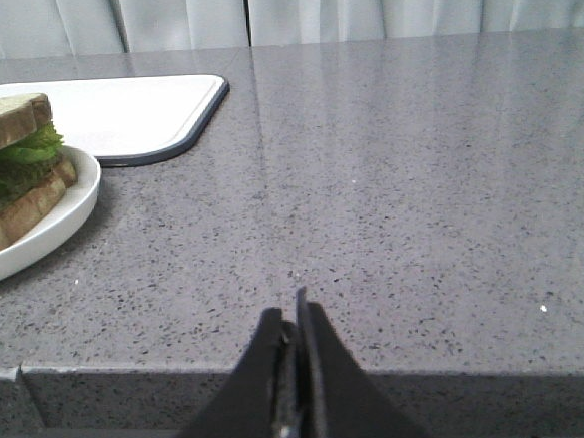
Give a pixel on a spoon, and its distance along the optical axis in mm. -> Not visible.
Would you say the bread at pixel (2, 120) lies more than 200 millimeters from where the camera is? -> Yes.
